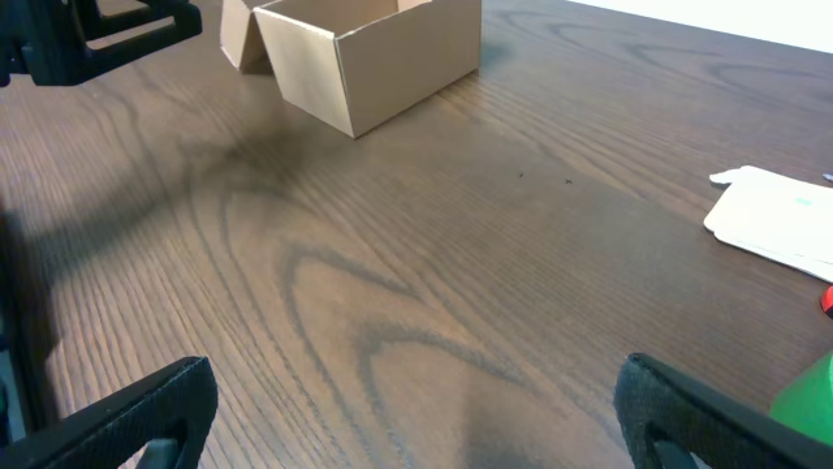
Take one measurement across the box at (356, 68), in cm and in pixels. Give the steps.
True span ≈ 22.7 cm
Edges: (272, 68), (477, 68)
Span in pixels = 477 − 272 = 205 px
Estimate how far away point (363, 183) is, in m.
0.365
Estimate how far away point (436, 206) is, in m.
0.337
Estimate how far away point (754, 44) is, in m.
0.479
